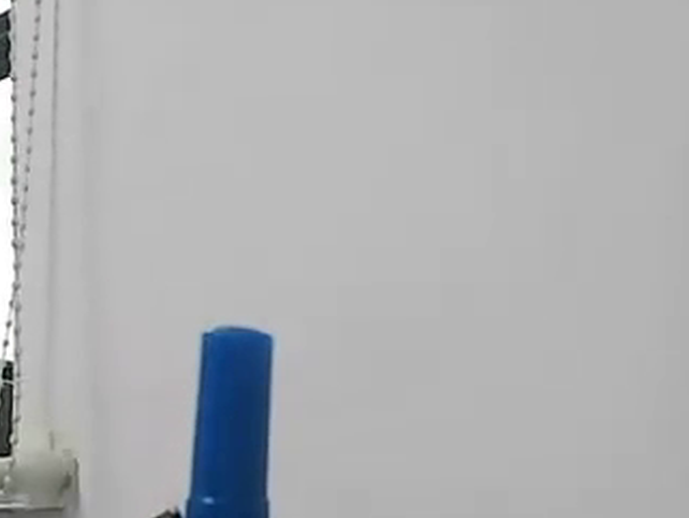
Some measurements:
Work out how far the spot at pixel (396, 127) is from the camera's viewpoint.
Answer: It's 48.5 centimetres away.
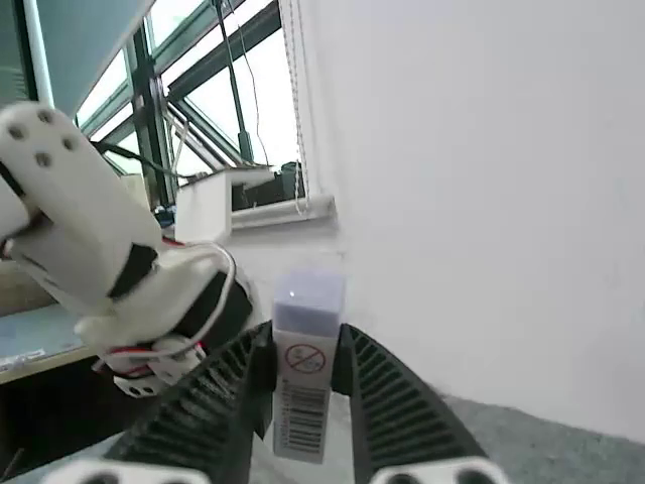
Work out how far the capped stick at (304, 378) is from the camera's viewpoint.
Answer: It's 12.6 centimetres away.
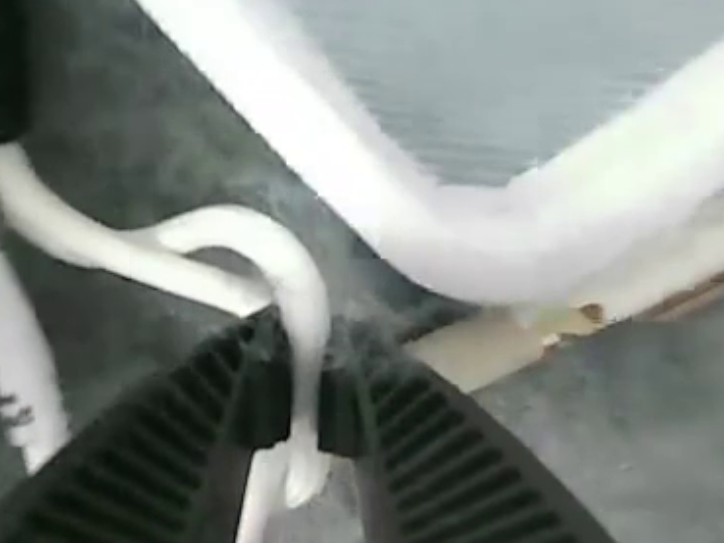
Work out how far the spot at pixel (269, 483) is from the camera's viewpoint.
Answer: It's 15.4 centimetres away.
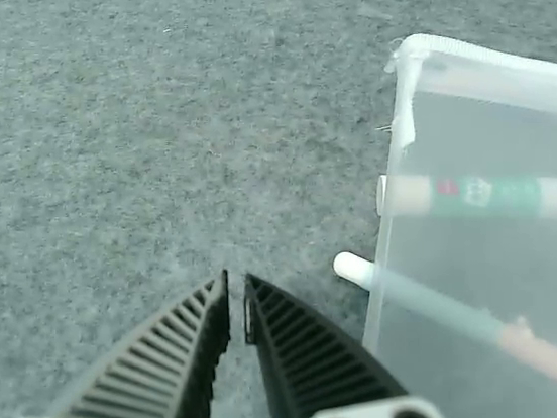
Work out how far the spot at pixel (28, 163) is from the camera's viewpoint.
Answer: It's 23.6 centimetres away.
